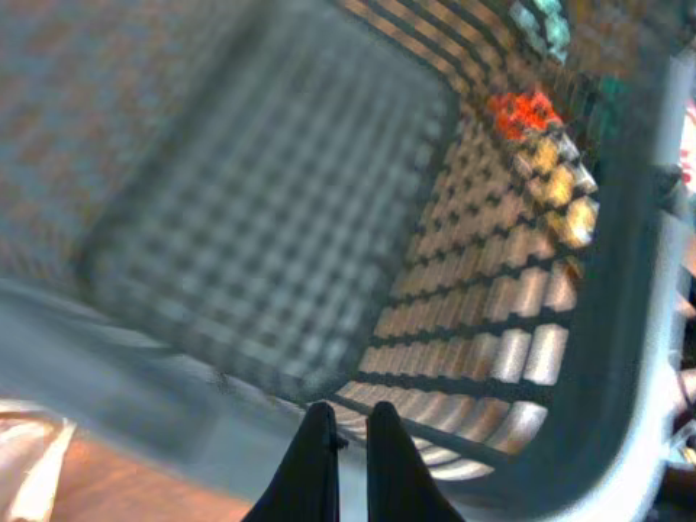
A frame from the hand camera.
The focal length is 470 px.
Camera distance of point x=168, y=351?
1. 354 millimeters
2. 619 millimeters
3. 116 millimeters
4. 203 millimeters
1
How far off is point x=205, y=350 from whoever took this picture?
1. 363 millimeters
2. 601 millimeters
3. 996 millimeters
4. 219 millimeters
1
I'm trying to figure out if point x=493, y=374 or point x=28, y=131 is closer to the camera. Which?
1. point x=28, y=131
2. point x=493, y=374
2
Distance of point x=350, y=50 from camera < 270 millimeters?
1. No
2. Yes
1
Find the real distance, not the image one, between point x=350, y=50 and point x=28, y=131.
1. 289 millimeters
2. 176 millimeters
1
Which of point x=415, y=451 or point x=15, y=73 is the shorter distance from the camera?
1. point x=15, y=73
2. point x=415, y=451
2
